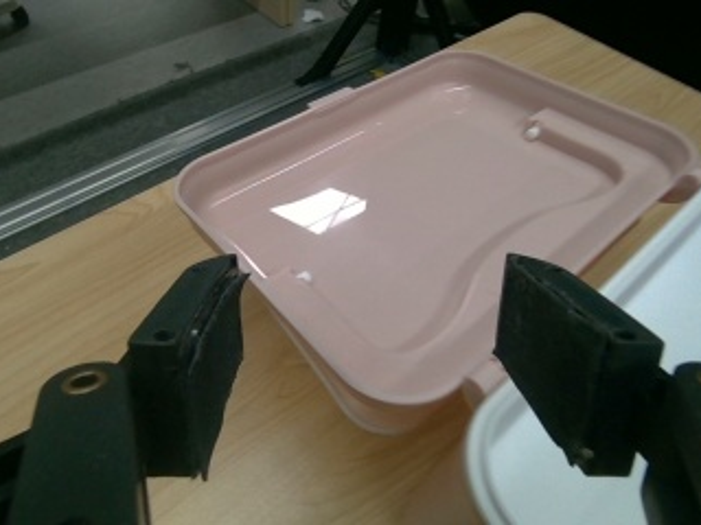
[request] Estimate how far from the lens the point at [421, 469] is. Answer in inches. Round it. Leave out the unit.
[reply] 10
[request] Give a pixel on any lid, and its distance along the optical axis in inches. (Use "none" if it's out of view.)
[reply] [428, 197], 10 in
